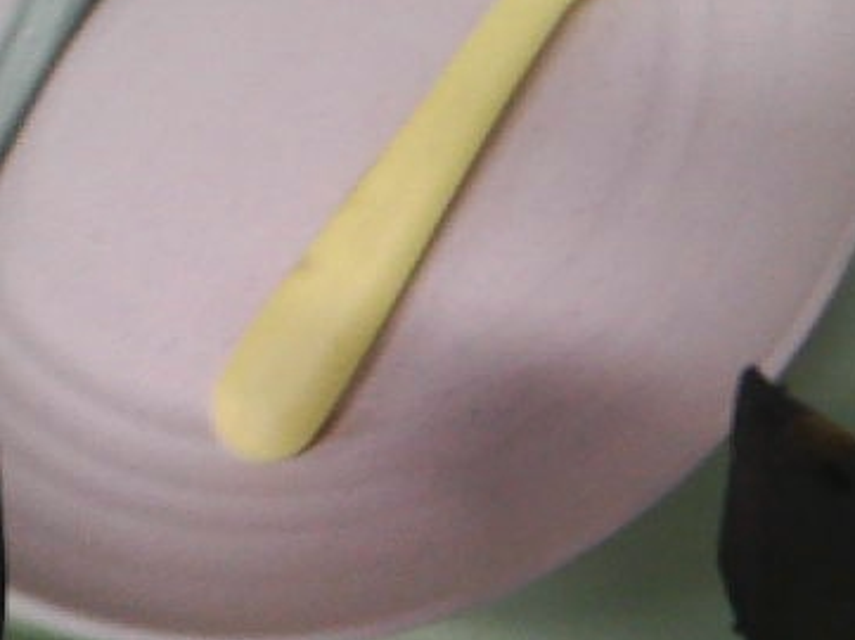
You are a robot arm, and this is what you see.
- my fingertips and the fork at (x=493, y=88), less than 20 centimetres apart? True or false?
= True
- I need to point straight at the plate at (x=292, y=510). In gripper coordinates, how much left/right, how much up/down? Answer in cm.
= 1.1 to the left; 6.1 down
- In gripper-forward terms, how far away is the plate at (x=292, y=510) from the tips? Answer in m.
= 0.080
